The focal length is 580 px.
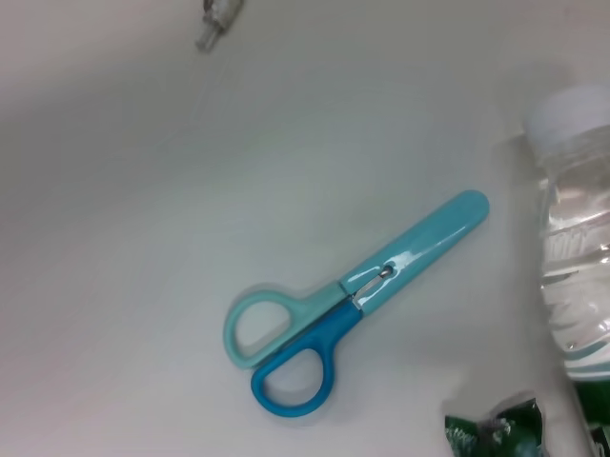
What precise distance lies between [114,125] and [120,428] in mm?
131

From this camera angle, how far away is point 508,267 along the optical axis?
9.19 inches

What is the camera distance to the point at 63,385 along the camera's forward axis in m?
0.243

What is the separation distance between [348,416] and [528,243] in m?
0.100

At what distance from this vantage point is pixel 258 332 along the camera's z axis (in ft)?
0.782

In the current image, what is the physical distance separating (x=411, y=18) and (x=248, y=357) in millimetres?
163

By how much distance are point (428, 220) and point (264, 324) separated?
0.262 ft

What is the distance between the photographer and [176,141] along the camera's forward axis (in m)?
0.257

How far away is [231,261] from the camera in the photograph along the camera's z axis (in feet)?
0.804

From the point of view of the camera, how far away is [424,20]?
25.6 centimetres

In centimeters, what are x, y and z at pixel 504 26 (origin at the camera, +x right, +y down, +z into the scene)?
(8.3, -8.8, 25.2)

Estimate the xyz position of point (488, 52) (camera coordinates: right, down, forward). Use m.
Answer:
(0.076, -0.076, 0.250)

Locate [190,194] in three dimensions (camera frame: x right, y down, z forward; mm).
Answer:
(-53, -15, 252)

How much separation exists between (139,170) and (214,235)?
46 millimetres

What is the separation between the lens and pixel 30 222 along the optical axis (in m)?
0.257

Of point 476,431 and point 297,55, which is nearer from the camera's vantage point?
point 476,431

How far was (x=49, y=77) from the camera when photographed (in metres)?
0.270

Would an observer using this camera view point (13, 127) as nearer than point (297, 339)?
No

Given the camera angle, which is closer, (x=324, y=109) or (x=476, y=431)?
(x=476, y=431)

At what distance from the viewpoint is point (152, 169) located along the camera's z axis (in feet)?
0.840

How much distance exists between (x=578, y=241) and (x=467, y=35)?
102 millimetres
